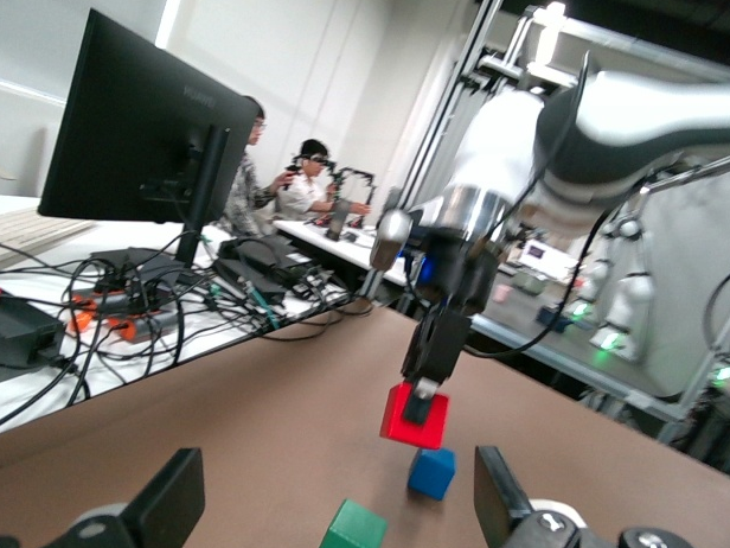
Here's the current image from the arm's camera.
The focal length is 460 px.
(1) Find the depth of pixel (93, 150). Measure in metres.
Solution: It's 0.735 m away.
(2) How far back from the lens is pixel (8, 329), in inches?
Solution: Approximately 20.2 in.
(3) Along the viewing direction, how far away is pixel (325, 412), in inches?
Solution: About 27.2 in from the camera.
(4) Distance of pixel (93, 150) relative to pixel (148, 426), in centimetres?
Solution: Roughly 47.1 cm in a straight line.
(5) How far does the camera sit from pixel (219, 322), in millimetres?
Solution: It's roughly 849 mm from the lens.
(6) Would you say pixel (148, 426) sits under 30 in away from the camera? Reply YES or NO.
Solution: YES
